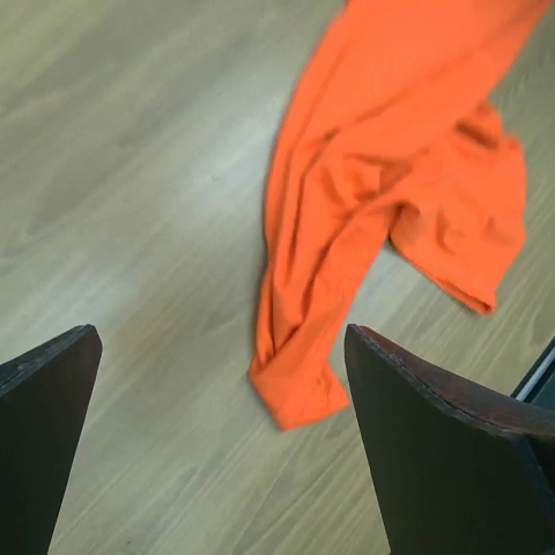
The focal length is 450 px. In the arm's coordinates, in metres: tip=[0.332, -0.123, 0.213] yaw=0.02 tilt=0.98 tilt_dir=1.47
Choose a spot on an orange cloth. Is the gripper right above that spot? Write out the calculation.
Orange cloth: pixel (393, 150)
Where the gripper would land: (187, 327)
Gap right in the image ≈ 0.168 m
Gap up in the image ≈ 0.142 m
Image right, in the arm's axes = (cos(yaw), sin(yaw)) = (cos(0.02), sin(0.02)) = (1.000, 0.020)
Image up, in the arm's axes = (-sin(yaw), cos(yaw)) = (-0.020, 1.000)
Move = gap right · image right + gap up · image up = 0.168 · (1.000, 0.020) + 0.142 · (-0.020, 1.000) = (0.165, 0.145) m
Target = tip + move = (0.332, -0.123) + (0.165, 0.145) = (0.497, 0.022) m
Distance to move = √(0.165² + 0.145²) = 0.220 m
Lined up (within 0.02 m)? 0.220 ≥ 0.02, so no
